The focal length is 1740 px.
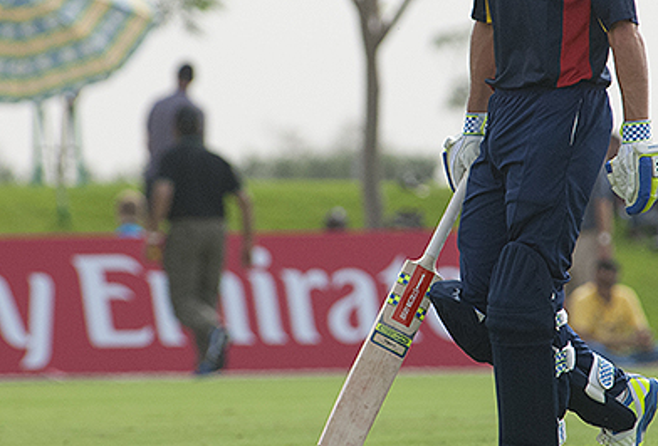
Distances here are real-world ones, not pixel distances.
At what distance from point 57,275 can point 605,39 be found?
12261 mm

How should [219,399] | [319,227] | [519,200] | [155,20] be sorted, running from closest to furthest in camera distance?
[519,200] < [219,399] < [155,20] < [319,227]

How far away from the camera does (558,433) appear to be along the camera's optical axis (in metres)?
5.50

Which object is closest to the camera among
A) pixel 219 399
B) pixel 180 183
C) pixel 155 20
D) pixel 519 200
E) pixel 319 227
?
pixel 519 200

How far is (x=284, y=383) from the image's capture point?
1490 cm

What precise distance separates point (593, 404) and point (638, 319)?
11.4m

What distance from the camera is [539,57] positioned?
539 cm

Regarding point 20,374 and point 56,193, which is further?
point 56,193

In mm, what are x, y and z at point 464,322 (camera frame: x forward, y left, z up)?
(5620, -435, -322)

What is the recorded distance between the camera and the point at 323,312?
1740 centimetres

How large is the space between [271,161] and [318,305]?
78.5 ft

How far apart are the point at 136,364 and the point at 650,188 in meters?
12.2

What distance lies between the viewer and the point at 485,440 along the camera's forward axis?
28.3 feet

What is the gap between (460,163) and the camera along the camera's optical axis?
5832 mm

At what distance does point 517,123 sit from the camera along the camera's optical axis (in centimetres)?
541

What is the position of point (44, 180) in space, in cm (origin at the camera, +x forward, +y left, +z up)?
(3086, 500, 76)

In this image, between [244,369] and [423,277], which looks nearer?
[423,277]

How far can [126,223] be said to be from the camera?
62.9 feet

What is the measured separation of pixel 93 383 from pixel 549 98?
1085 centimetres

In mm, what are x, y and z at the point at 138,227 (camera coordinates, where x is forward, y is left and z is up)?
(19038, 2067, -43)

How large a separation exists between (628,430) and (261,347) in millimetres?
11718

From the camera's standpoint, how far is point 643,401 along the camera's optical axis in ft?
19.2

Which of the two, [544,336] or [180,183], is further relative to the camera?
[180,183]
